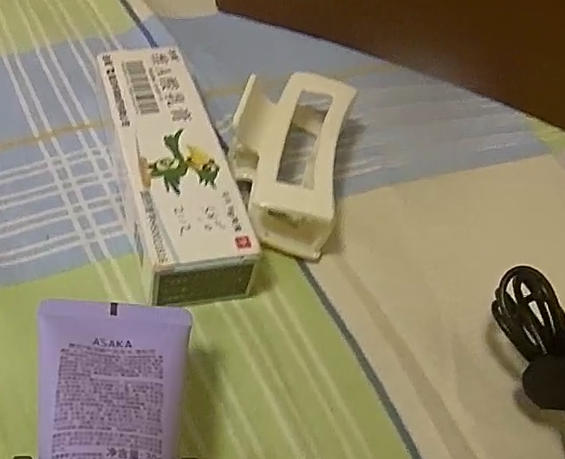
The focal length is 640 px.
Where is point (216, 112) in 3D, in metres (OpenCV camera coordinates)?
(-0.029, -0.055, 0.298)

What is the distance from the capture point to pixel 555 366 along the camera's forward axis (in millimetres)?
203

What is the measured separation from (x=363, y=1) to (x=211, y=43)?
85 mm

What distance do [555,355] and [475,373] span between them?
0.125ft

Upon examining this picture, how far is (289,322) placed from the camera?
234 mm

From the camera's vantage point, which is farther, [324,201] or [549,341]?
[324,201]

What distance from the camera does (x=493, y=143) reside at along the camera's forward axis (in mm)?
325

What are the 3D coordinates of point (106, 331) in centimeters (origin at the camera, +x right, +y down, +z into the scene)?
(-4.6, 2.7, 16.1)

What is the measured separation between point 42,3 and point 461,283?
26.9 centimetres

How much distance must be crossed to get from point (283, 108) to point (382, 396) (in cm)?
12.4

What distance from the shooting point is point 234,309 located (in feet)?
0.765

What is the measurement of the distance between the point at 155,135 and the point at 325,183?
6.9cm

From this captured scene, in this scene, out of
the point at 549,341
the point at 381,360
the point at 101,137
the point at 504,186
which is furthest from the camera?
the point at 504,186

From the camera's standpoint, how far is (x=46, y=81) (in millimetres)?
295

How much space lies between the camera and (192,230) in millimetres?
221

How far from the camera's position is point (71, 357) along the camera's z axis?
15.4cm

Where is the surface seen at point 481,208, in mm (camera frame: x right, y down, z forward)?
(94, -12, 292)

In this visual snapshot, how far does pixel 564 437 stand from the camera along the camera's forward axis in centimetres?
22.6

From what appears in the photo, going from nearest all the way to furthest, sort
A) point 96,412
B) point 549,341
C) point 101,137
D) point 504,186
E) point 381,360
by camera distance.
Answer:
point 96,412, point 549,341, point 381,360, point 101,137, point 504,186

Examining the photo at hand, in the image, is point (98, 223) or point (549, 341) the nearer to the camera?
point (549, 341)

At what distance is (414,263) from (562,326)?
0.072 meters

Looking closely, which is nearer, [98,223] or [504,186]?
[98,223]

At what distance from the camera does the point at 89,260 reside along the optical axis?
23.4cm
